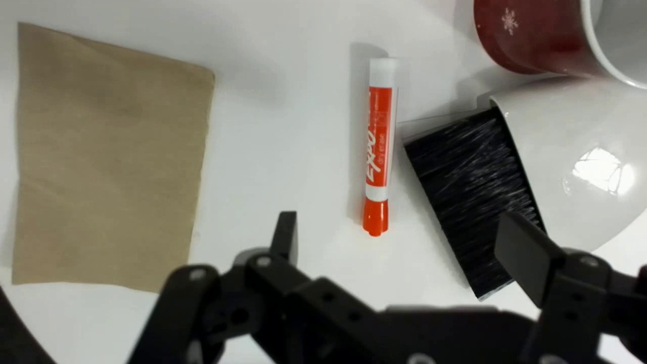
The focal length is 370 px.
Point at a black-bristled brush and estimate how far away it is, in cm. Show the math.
Location: (470, 197)
Endpoints: (439, 222), (527, 180)
Span in pixels = √((527 − 439)² + (222 − 180)²) = 98 px
Actual span ≈ 6.4 cm
Distance = focal length × actual span / span in pixels = 370 × 6.4 / 98 = 24.2 cm
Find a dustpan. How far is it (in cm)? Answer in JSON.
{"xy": [571, 152], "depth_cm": 24.0}
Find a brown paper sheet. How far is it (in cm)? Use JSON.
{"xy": [111, 162], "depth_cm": 23.5}
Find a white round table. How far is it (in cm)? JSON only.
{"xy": [283, 162], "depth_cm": 24.9}
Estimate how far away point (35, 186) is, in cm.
23.4
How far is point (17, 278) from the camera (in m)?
0.25
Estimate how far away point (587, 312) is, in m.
0.09
